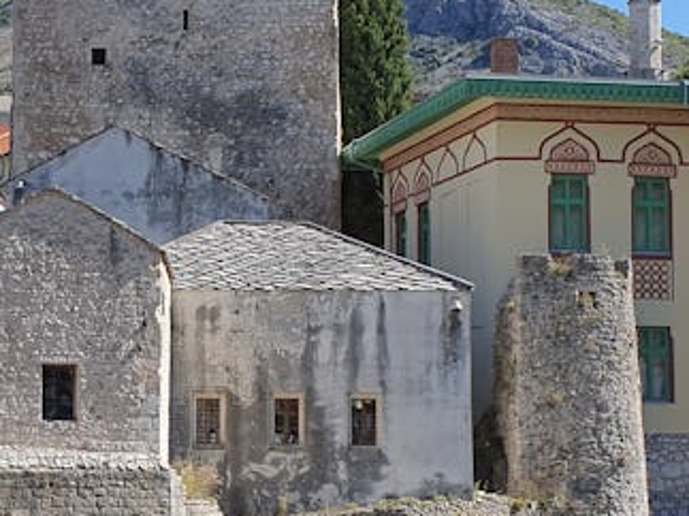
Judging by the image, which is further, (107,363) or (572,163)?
(572,163)

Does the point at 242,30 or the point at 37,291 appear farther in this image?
the point at 242,30

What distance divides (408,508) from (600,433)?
326 centimetres

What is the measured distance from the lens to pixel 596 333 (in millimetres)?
27022

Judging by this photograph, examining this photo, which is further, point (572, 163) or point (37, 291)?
point (572, 163)

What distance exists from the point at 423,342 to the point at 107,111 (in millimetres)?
13847

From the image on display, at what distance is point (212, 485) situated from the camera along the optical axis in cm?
2563

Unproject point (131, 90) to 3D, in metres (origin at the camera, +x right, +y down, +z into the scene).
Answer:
(-4.24, -3.35, 38.50)

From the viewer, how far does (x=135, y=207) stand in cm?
3269

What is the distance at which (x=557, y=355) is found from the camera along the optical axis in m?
26.9

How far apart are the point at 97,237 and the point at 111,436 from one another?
2357 mm

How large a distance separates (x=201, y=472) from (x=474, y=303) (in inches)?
221

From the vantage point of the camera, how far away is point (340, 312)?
86.2ft

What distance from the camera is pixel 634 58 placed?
1420 inches

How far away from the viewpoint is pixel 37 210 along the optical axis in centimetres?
2255

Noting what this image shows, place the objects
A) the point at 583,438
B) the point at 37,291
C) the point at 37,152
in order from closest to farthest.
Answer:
the point at 37,291, the point at 583,438, the point at 37,152

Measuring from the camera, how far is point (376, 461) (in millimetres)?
26155

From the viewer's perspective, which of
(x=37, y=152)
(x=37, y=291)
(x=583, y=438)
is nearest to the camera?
(x=37, y=291)

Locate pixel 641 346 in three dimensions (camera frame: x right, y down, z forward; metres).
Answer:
(4.39, 1.33, 29.65)

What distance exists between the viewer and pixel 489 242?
95.6 ft

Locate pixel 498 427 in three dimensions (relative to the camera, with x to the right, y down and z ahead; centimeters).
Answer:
(214, 239, 2764)

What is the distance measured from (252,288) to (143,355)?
3664 millimetres

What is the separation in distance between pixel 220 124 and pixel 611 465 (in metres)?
14.2
